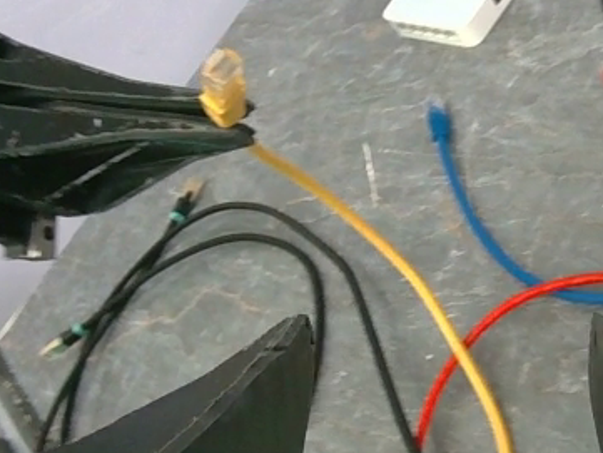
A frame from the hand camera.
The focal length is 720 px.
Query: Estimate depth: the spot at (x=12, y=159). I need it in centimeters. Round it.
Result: The camera is 27 cm from the spot at (x=12, y=159).
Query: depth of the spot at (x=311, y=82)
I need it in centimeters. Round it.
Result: About 67 cm from the camera.
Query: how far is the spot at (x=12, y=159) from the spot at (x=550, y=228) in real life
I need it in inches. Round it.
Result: Just about 11 in.
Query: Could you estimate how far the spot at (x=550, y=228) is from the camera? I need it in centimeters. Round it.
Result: Depth: 40 cm.
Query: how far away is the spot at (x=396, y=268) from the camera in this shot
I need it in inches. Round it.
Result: Close to 19 in.
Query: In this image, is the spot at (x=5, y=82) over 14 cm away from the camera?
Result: Yes
